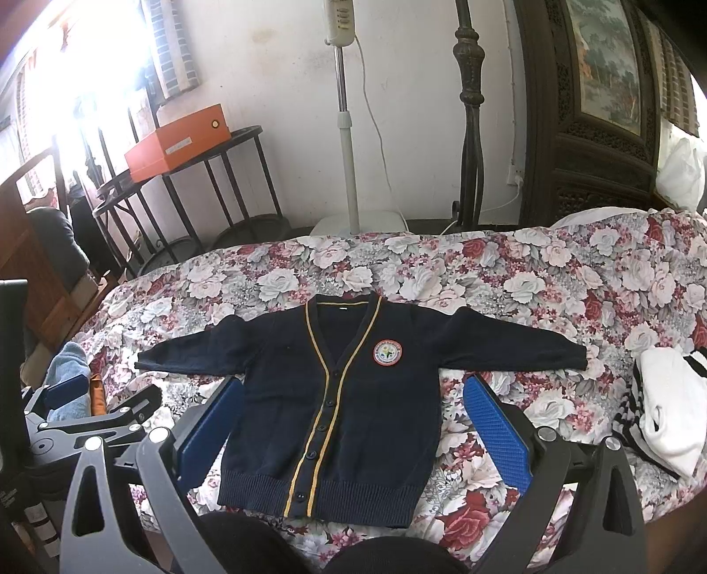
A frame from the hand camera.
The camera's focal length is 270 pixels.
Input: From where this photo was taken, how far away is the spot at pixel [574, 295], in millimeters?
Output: 463 millimeters
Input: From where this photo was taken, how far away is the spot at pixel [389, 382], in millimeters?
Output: 431 millimeters
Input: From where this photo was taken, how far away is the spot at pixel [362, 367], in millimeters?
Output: 465 millimeters
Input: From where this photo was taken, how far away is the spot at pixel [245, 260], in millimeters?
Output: 662 millimeters
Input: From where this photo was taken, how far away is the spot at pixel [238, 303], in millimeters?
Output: 606 millimeters
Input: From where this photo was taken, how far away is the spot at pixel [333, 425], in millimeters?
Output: 375 millimeters
